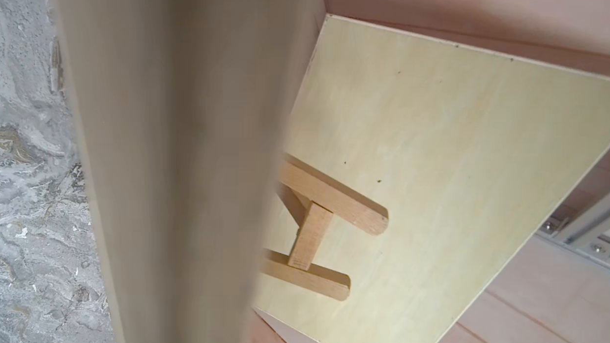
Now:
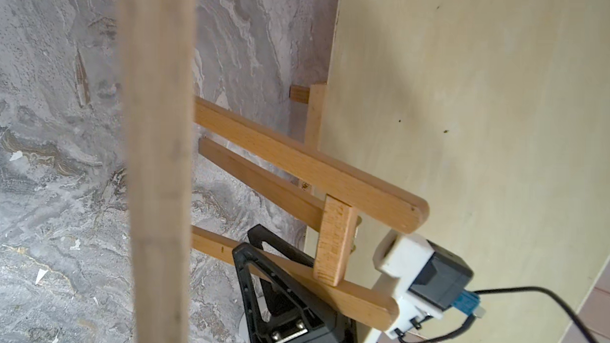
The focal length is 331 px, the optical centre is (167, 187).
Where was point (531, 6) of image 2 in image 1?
[468, 95]
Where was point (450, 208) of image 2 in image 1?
[368, 244]
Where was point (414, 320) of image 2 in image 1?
moved
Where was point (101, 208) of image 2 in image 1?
[55, 199]
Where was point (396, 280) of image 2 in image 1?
moved
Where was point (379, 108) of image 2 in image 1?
[331, 147]
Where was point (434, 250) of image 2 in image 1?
moved
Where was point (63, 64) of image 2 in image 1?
[38, 43]
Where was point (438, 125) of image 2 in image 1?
[375, 174]
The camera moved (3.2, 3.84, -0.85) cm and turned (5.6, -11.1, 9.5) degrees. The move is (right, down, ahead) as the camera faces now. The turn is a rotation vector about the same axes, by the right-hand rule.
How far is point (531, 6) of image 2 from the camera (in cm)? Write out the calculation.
Match in image 1: (468, 95)
Lens distortion: small, but non-square pixels can throw off triangulation
Depth ≈ 30.0 cm
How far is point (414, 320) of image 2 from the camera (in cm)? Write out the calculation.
Match in image 1: it moved, so can't triangulate
Depth ≈ 22.5 cm
